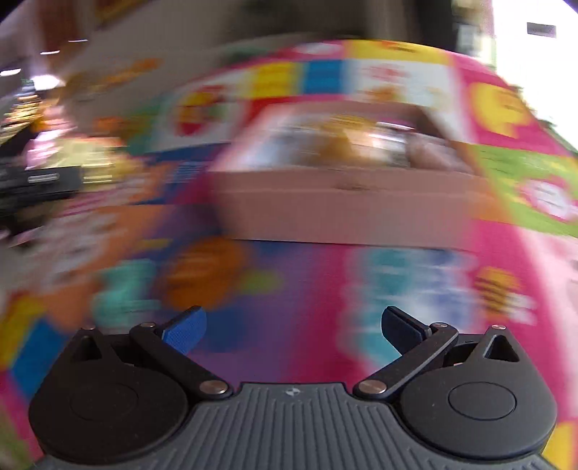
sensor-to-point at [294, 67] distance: 17.4 inches
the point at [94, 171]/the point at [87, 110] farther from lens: the point at [87, 110]
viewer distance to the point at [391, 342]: 4.6 inches
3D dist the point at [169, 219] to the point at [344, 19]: 48.6 inches
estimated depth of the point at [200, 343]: 6.6 inches
